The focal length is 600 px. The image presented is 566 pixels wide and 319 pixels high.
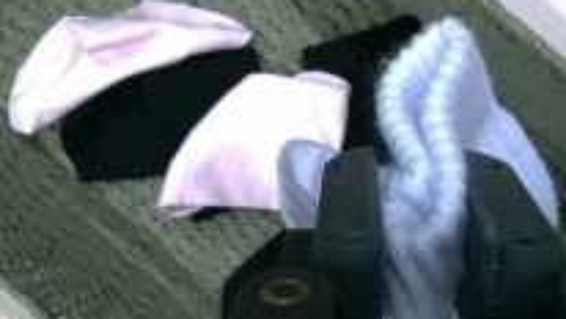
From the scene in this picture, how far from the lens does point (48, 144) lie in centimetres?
39.5

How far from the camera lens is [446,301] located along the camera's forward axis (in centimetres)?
9.2

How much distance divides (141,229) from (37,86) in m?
0.103

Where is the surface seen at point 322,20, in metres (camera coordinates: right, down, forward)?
(0.025, -0.084, 0.364)

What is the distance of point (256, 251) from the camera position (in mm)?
375

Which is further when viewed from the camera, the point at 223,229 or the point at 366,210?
the point at 223,229

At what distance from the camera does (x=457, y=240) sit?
0.089 m

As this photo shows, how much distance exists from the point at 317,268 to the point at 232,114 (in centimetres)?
27.6

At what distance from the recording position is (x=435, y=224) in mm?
89

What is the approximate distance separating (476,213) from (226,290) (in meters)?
0.303

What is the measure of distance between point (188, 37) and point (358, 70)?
99mm

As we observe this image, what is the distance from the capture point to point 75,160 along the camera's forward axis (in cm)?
38.4

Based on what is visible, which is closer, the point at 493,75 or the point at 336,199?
the point at 336,199

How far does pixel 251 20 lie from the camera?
0.372 metres

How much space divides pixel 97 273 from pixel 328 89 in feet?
0.613

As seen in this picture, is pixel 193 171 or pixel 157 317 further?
pixel 157 317

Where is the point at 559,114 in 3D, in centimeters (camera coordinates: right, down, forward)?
(13.9, -2.3, 28.5)

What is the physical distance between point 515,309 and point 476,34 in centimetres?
23.0

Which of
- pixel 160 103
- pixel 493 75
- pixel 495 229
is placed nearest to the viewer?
pixel 495 229

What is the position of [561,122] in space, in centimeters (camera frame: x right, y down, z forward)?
(14.5, -1.9, 29.4)

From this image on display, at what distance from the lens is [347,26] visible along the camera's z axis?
0.361 metres

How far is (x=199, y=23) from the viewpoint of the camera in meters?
0.362

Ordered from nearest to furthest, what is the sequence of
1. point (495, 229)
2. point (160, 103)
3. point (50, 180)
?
point (495, 229) < point (160, 103) < point (50, 180)
